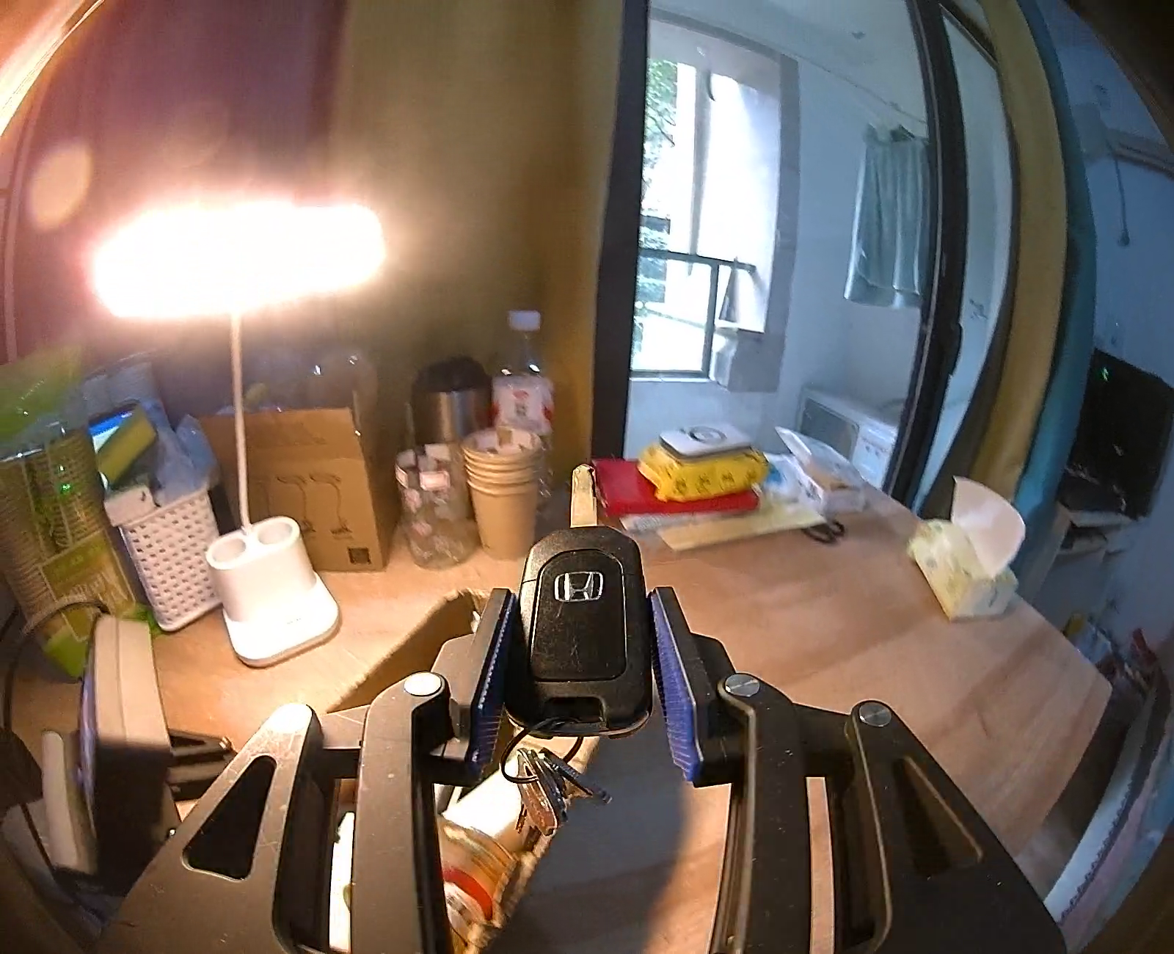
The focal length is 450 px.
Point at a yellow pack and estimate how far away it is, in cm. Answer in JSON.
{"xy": [719, 475], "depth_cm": 47.2}
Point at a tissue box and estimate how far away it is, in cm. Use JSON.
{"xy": [943, 551], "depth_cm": 35.3}
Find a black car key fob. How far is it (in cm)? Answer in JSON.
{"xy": [580, 654], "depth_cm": 10.1}
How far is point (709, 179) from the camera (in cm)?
212.1
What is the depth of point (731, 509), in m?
0.487
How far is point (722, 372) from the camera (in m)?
2.202
